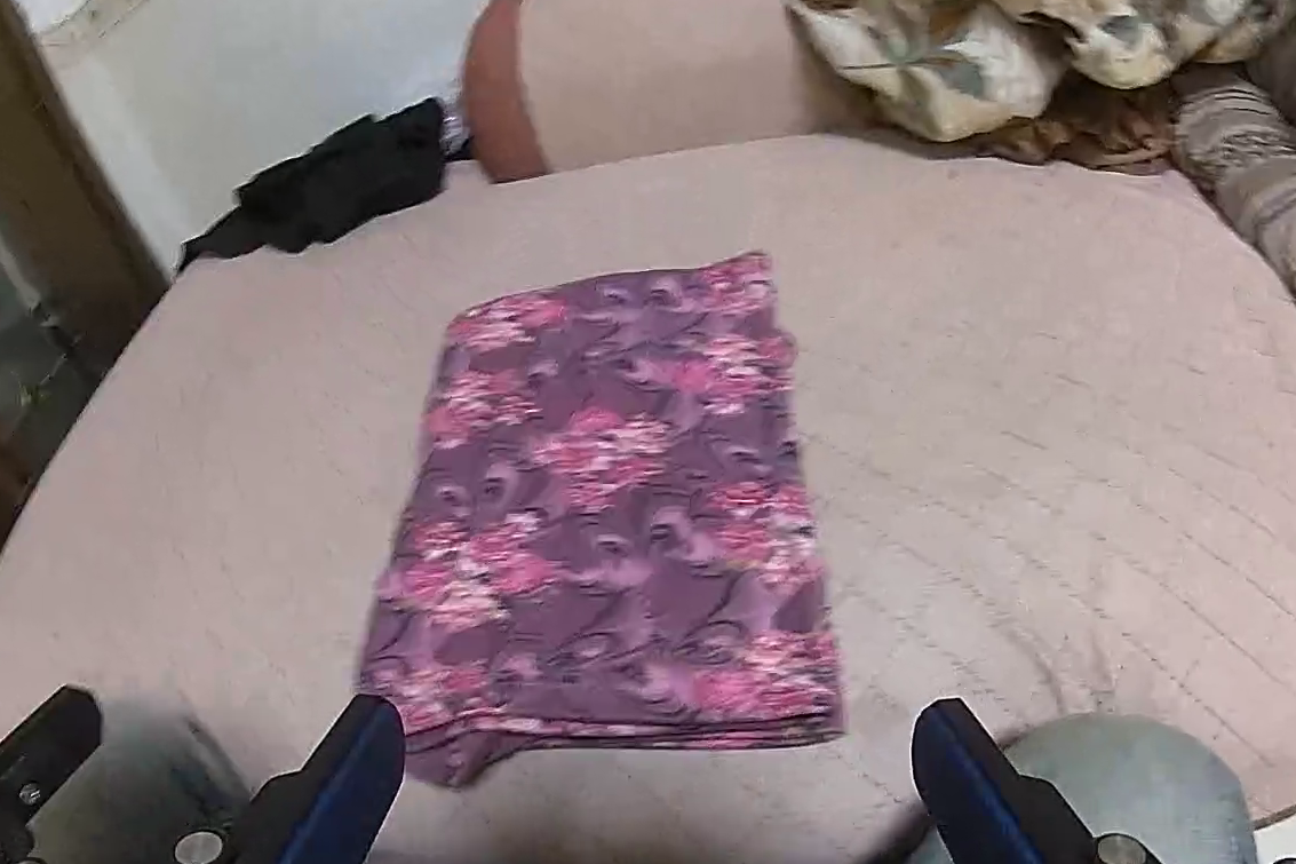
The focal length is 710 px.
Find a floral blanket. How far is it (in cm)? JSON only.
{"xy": [604, 567], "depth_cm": 30.8}
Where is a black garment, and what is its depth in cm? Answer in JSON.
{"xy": [370, 168], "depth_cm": 69.9}
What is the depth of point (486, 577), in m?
0.319
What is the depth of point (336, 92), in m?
0.922
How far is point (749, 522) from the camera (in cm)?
30.7
